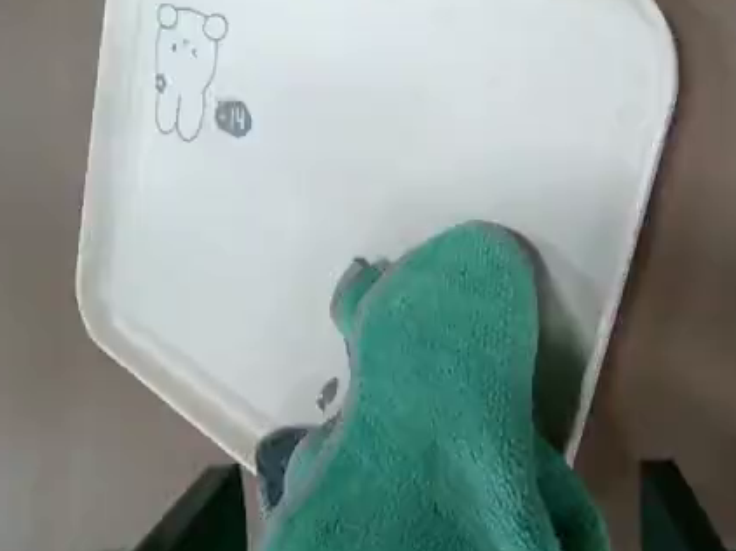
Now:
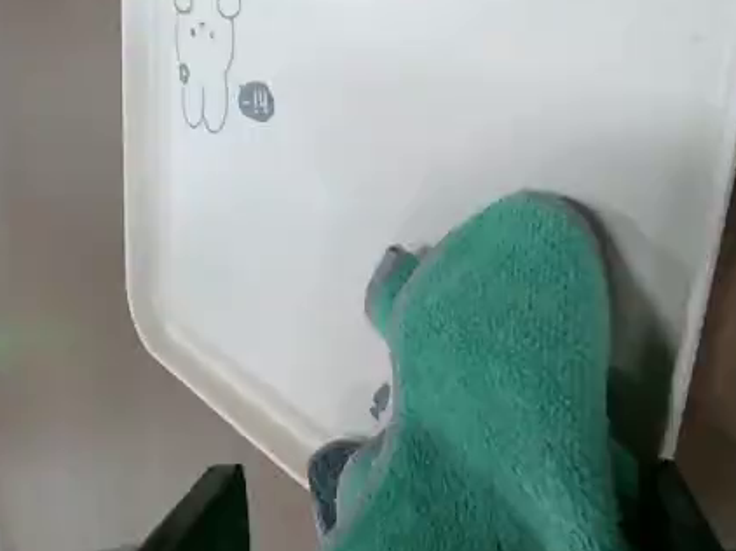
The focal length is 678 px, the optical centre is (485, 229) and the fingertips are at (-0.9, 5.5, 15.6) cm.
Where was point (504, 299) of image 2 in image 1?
[456, 306]
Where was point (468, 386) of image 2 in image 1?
[420, 375]
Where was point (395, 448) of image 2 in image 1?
[346, 429]
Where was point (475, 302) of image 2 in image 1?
[430, 308]
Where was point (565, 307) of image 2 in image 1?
[505, 316]
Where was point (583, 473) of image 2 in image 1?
[511, 441]
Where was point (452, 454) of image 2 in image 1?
[399, 431]
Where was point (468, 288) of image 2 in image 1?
[424, 296]
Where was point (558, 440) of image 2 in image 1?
[494, 416]
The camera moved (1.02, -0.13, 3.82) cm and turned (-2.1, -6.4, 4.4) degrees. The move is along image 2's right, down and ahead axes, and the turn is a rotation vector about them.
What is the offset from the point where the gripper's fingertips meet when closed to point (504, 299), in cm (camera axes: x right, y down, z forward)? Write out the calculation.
Match in image 1: (456, 306)
Lens distortion: small
Corrected for the turn = (456, 306) rotated by (2.1, 6.4, -4.4) degrees = (537, 280)
Shift in x = 537 - 504 = 33 px
Pixels from centre = 537 - 485 = 52 px
Depth = (focal length * move right - pixels from centre * move ahead) / shift = (678 * 1.02 - 52 * 3.82) / 33 = (691.56 - 198.64) / 33 = 492.92 / 33 = 14.9 cm
Right of the camera = (x - centre x) * depth / focal length = (504 - 485) * 14.9 / 678 = 0.4 cm
Down from the camera = (y - centre y) * depth / focal length = (299 - 229) * 14.9 / 678 = 1.5 cm
From the fingertips = (right, down, depth) - fingertips = (0.4, 1.5, 14.9) - (-0.9, 5.5, 15.6) = (1.3, -4.0, -0.7) cm
Would closing now pinch that exact spot? no
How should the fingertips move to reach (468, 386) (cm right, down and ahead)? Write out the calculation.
Match in image 1: (420, 375)
Lens distortion: small
Corrected for the turn = (420, 375) rotated by (2.1, 6.4, -4.4) degrees = (506, 350)
Shift in x = 506 - 468 = 38 px
Pixels from centre = 506 - 485 = 21 px
Depth = (focal length * move right - pixels from centre * move ahead) / shift = (678 * 1.02 - 21 * 3.82) / 38 = (691.56 - 80.22) / 38 = 611.34 / 38 = 16.1 cm
Right of the camera = (x - centre x) * depth / focal length = (468 - 485) * 16.1 / 678 = -0.4 cm
Down from the camera = (y - centre y) * depth / focal length = (386 - 229) * 16.1 / 678 = 3.7 cm
From the fingertips = (right, down, depth) - fingertips = (-0.4, 3.7, 16.1) - (-0.9, 5.5, 15.6) = (0.5, -1.8, 0.5) cm
Would closing now pinch that exact spot? maybe
